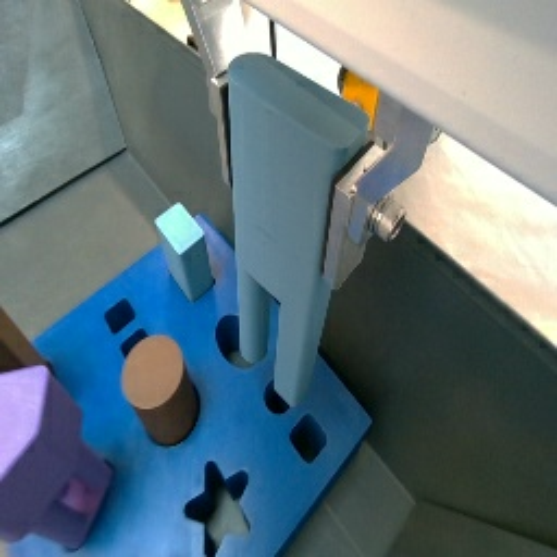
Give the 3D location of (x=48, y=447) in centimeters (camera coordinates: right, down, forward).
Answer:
(-10.9, 6.2, 16.4)

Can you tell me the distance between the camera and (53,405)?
0.555ft

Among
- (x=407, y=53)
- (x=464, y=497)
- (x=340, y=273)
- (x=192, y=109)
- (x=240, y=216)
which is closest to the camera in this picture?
(x=407, y=53)

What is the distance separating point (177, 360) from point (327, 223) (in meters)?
0.145

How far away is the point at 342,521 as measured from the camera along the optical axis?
0.889 feet

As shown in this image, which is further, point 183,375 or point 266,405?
point 266,405

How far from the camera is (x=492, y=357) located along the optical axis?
200 millimetres

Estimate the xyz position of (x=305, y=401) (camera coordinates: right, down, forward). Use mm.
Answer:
(26, 72, 265)

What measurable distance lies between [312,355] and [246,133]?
0.343 ft

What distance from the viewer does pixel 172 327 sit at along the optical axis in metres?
0.297

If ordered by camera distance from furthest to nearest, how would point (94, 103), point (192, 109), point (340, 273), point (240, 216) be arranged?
point (94, 103)
point (192, 109)
point (240, 216)
point (340, 273)

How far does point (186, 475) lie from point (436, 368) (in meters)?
0.183

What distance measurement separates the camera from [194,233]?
279 millimetres

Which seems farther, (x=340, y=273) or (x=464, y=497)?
(x=464, y=497)

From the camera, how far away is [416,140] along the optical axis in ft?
0.315

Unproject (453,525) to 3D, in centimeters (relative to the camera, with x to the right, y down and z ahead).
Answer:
(13.0, 13.3, 24.0)

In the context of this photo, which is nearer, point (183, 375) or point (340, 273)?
point (340, 273)

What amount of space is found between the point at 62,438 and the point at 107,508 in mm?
79

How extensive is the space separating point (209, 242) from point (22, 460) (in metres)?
0.216

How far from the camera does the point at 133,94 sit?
16.95 inches

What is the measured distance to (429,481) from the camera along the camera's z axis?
0.261 meters

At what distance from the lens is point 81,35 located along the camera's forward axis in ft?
1.531

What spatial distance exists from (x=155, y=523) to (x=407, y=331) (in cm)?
19.9
